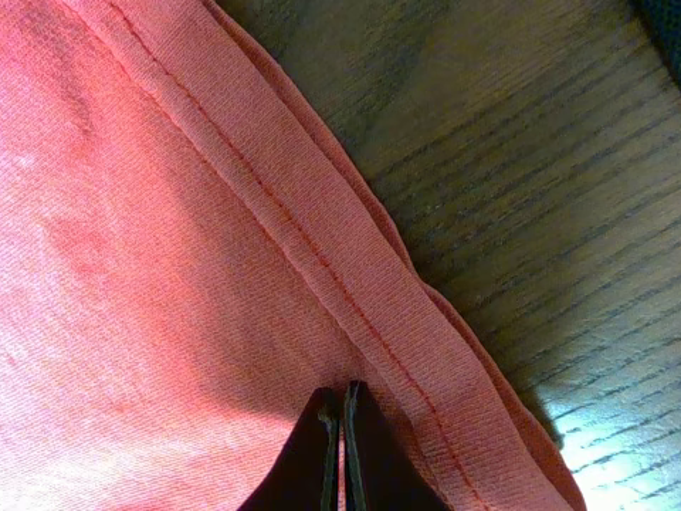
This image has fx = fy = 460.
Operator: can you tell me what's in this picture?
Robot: a close-up of some fabric with a stitched edge lying on a wood-grain surface, with the dark tips of a gripper at the bottom.
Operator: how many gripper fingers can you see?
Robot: two fingers
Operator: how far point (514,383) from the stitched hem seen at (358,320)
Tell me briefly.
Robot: About 33 mm, straight-line.
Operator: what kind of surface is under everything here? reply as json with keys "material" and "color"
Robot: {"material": "wood or wood-look", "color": "brown"}
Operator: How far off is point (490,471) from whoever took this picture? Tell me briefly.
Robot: About 86 mm.
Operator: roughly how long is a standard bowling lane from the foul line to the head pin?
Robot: about 60 feet (18 m)
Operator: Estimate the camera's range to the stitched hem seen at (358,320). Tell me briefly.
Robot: 86 mm from the camera.
